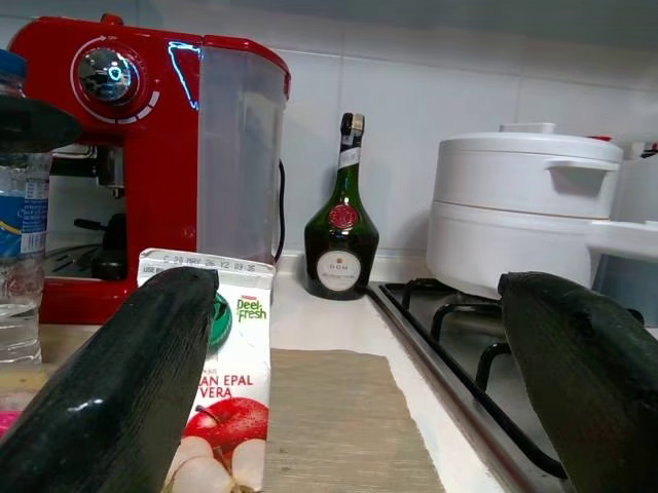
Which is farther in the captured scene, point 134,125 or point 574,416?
point 134,125

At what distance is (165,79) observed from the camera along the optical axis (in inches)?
14.33

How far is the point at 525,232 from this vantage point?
1.333ft

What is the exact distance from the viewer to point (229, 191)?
39.9 centimetres

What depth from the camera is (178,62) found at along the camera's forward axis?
14.33 inches

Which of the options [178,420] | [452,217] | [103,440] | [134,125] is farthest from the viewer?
[452,217]

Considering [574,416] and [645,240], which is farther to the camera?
[645,240]

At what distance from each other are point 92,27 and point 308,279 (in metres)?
0.35

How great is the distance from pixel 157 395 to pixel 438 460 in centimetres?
23.0

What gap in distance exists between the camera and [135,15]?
0.55 metres

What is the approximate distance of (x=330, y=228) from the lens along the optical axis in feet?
1.73

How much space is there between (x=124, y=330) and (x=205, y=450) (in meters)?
0.15

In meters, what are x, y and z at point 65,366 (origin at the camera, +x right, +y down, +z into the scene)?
(-0.038, 0.018, 0.061)

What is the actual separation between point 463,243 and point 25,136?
0.38 meters

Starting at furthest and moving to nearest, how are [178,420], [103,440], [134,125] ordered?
1. [134,125]
2. [178,420]
3. [103,440]

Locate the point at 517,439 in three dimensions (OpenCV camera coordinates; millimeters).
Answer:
(115, 120, 251)

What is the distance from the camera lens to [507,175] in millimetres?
408

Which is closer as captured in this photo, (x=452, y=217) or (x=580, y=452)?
(x=580, y=452)

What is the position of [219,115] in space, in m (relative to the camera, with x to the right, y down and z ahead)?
(-0.100, -0.115, 0.384)

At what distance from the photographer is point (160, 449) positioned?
0.07 m

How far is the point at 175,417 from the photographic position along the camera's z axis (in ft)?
0.24

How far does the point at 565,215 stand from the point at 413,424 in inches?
10.16

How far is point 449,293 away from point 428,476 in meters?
0.34
